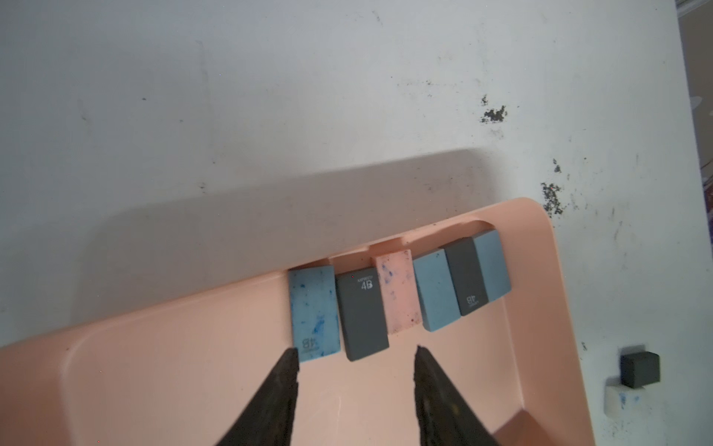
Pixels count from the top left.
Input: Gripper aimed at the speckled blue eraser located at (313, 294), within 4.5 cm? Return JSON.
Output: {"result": true}
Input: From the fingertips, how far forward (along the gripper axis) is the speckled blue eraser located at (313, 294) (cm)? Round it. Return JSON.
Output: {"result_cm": 4}
